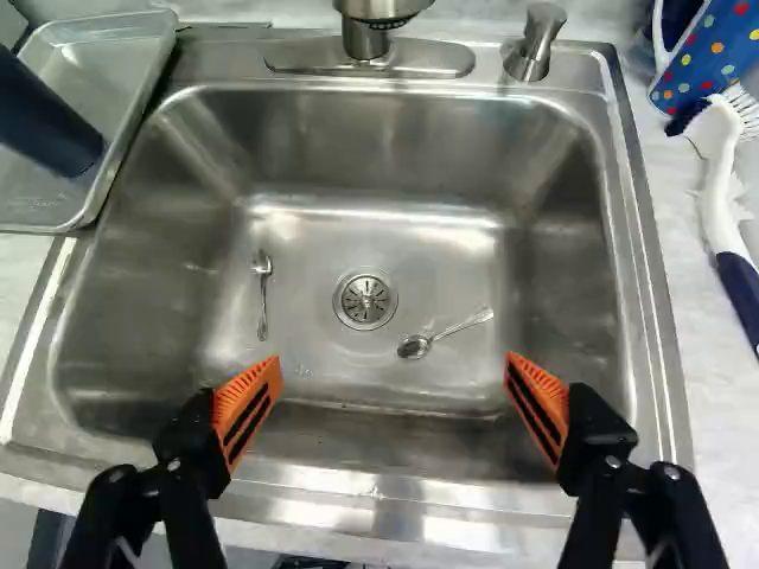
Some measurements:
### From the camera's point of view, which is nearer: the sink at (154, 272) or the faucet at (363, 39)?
the faucet

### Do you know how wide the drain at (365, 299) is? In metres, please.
0.108 metres

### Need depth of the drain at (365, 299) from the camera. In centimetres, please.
48.4 centimetres

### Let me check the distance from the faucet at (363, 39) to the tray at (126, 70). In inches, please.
12.6 inches

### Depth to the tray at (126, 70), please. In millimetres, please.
355 millimetres

